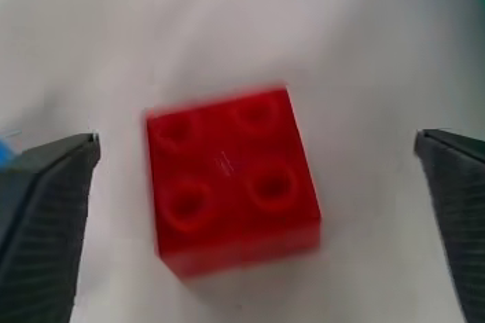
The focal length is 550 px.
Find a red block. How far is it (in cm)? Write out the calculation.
Position in the image: (231, 179)
Edges: (209, 102), (246, 266)
Span in the image = sqrt((246 - 209)^2 + (266 - 102)^2) = 168 px
Actual span: about 3.6 cm
Distance from the camera = focal length * actual span / span in the image = 550 * 3.6 / 168 = 11.8 cm
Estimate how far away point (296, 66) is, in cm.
14.4
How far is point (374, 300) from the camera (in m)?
0.11
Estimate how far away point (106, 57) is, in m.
0.16
